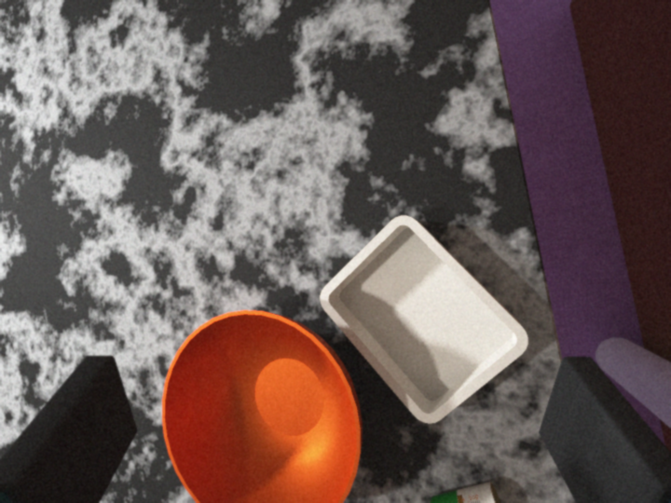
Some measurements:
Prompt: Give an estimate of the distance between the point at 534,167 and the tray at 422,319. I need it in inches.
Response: approximately 32.6 in

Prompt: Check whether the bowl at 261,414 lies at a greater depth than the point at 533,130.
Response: no

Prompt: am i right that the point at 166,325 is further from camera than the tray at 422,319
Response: yes

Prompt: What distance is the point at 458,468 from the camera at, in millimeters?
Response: approximately 329 mm

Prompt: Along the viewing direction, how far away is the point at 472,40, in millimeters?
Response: approximately 333 mm

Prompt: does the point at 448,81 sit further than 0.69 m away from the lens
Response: no

